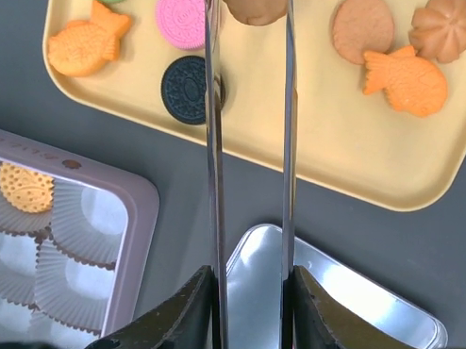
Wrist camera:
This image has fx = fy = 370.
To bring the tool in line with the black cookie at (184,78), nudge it left.
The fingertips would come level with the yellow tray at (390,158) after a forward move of 130 mm.
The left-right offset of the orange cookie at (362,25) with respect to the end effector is 71 mm right.
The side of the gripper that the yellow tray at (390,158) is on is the right.
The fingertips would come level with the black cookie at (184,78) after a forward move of 163 mm.
